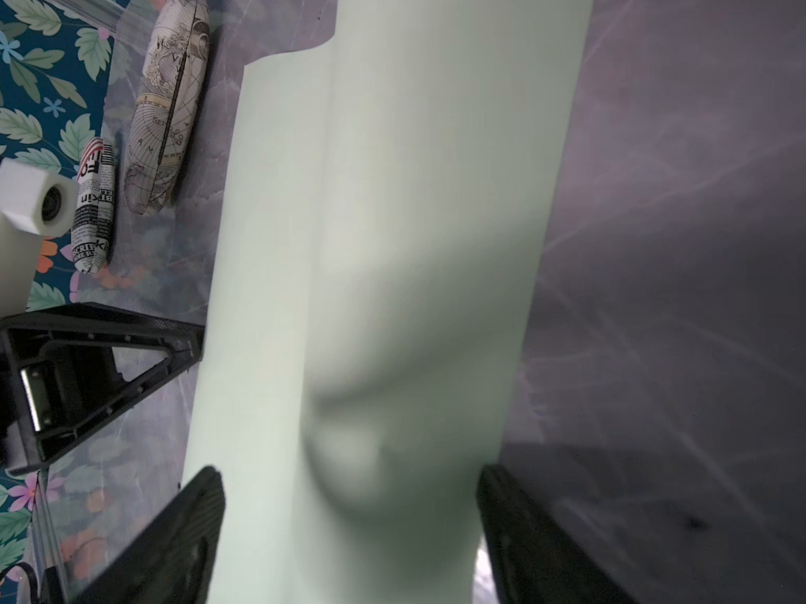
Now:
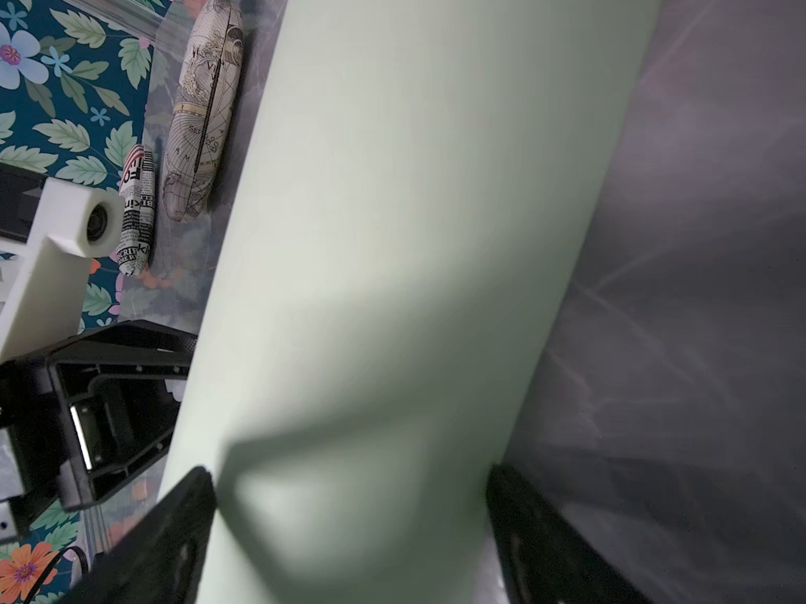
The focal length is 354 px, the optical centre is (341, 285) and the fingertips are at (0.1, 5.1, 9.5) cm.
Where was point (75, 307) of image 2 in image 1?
[24, 295]
